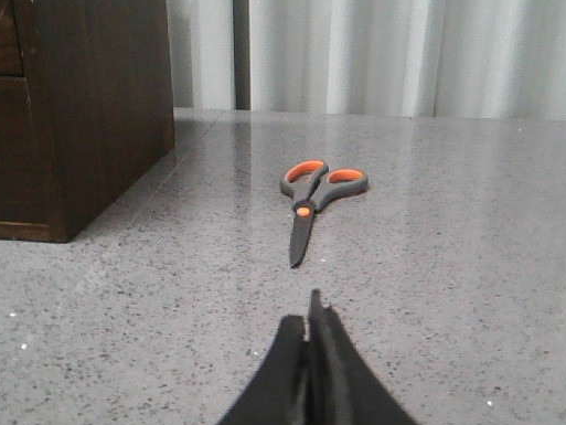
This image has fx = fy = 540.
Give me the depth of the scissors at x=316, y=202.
Around 17.7 in.
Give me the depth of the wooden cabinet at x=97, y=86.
Around 16.1 in.
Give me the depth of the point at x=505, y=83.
Around 29.9 in.
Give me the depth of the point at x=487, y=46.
Around 29.3 in.
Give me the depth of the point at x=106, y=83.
Around 16.7 in.
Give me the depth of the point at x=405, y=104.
Around 30.5 in.
